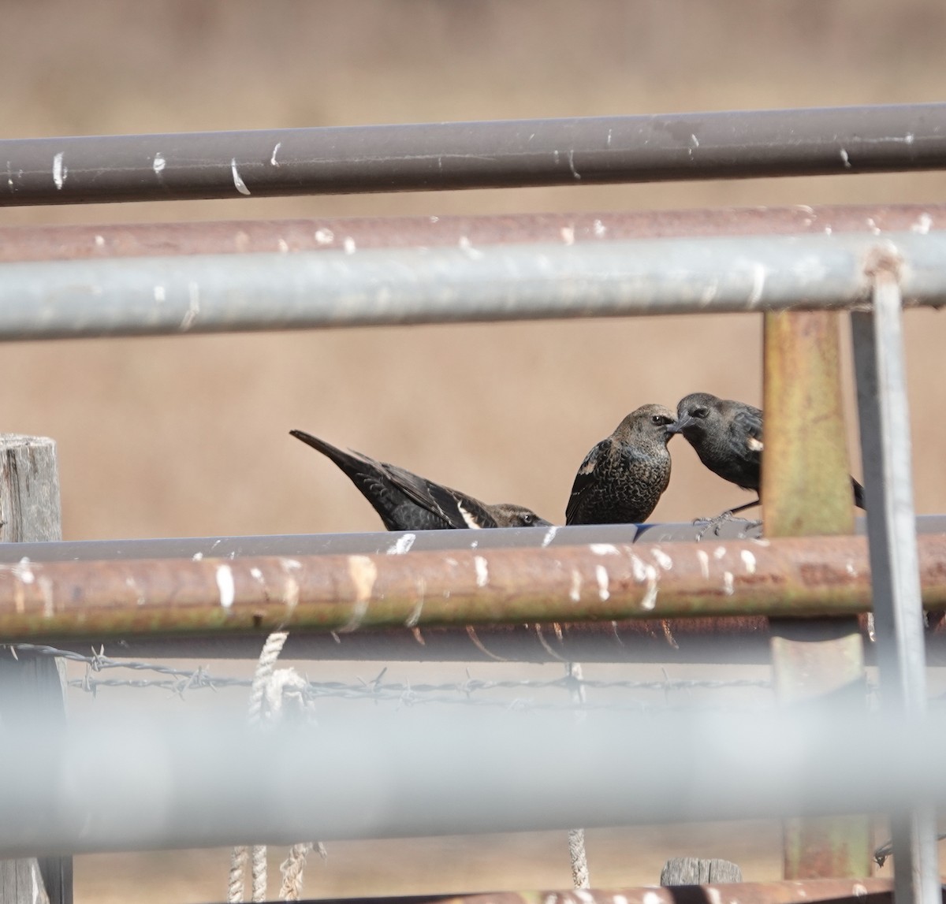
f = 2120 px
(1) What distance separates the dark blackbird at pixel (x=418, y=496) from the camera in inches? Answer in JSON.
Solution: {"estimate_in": 59.4}
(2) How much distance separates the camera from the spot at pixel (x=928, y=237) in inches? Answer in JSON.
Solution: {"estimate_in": 22.9}
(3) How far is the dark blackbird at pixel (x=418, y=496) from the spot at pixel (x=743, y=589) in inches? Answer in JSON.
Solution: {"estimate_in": 35.7}
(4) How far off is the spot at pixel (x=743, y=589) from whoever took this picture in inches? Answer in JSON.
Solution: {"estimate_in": 23.9}
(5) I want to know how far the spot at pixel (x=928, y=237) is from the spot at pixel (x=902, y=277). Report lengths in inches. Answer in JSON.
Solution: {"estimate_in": 0.6}
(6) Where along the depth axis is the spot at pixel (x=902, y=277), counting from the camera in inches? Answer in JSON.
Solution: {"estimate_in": 22.7}
